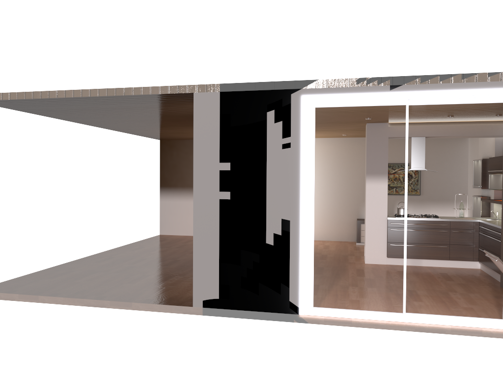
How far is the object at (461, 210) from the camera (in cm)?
830.4
